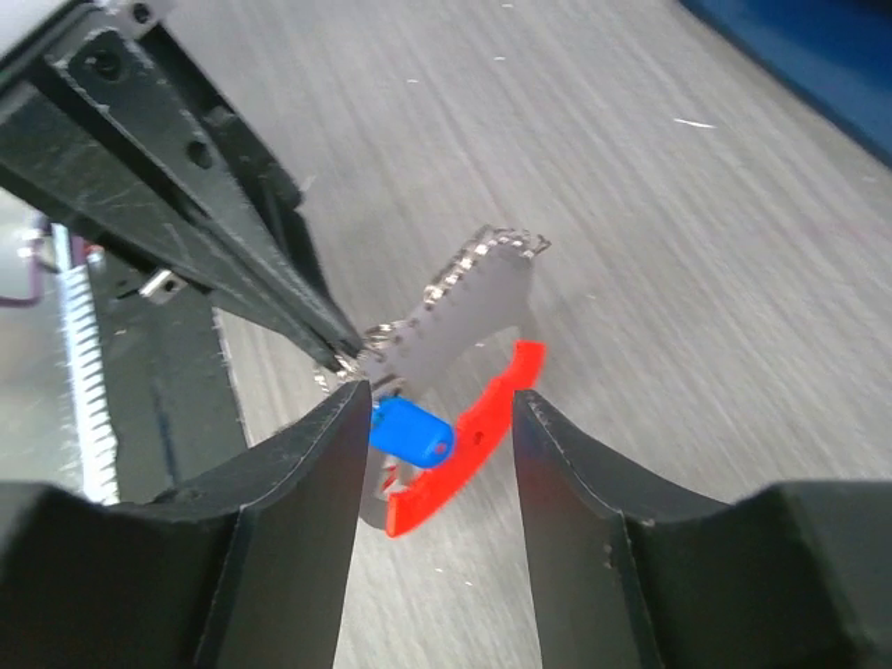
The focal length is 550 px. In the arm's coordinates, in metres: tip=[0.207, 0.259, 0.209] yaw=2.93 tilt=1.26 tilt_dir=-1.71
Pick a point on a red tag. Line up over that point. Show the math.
Red tag: pixel (467, 443)
Where the gripper would land: (517, 482)
Error right in the picture ≈ -0.010 m
Error up in the picture ≈ 0.006 m
Picture right, in the arm's axes = (cos(yaw), sin(yaw)) = (cos(2.93), sin(2.93)) = (-0.978, 0.210)
Picture up, in the arm's axes = (-sin(yaw), cos(yaw)) = (-0.210, -0.978)
Move = error right · picture right + error up · picture up = -0.010 · (-0.978, 0.210) + 0.006 · (-0.210, -0.978) = (0.009, -0.008) m
Goal = tip + move = (0.207, 0.259) + (0.009, -0.008) = (0.216, 0.251) m
Length of the move = √(0.009² + (-0.008)²) = 0.012 m
Lined up to begin with (within 0.02 m)? 0.012 < 0.02, so yes
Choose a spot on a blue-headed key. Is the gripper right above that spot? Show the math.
Blue-headed key: pixel (414, 431)
Where the gripper would land: (517, 482)
Error right in the picture ≈ -0.023 m
Error up in the picture ≈ 0.004 m
Picture right, in the arm's axes = (cos(yaw), sin(yaw)) = (cos(2.93), sin(2.93)) = (-0.978, 0.210)
Picture up, in the arm's axes = (-sin(yaw), cos(yaw)) = (-0.210, -0.978)
Move = error right · picture right + error up · picture up = -0.023 · (-0.978, 0.210) + 0.004 · (-0.210, -0.978) = (0.022, -0.009) m
Goal = tip + move = (0.207, 0.259) + (0.022, -0.009) = (0.229, 0.250) m
Length of the move = √(0.022² + (-0.009)²) = 0.024 m
Lined up (within 0.02 m)? 0.024 ≥ 0.02, so no
